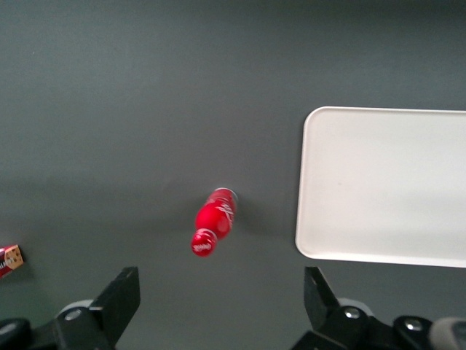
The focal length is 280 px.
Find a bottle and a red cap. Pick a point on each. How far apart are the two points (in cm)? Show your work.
Bottle: pixel (215, 215), depth ~ 35.3 cm
Red cap: pixel (202, 243), depth ~ 30.6 cm
Offset across the image ~ 2.7 cm
Depth offset = 35.3 - 30.6 = 4.7 cm
Total distance = sqrt(offset across the image**2 + depth offset**2) = sqrt(2.7**2 + 4.7**2) = 5.4 cm
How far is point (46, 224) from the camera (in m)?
0.531
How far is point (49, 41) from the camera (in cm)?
47.0
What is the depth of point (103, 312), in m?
0.106
